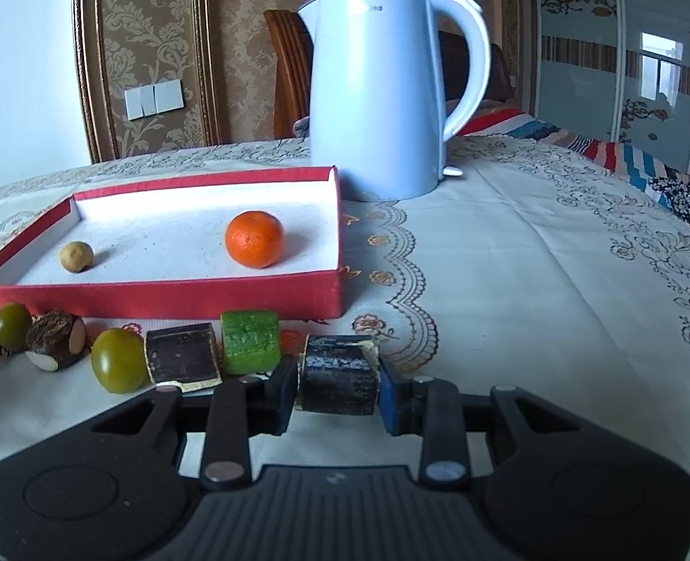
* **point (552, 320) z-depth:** 210 mm
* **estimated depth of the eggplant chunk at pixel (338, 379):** 125 mm
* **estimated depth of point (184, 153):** 599 mm
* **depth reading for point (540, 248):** 284 mm
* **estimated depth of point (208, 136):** 1054 mm
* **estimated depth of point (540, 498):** 46 mm
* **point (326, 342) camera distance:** 134 mm
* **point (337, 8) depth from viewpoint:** 300 mm
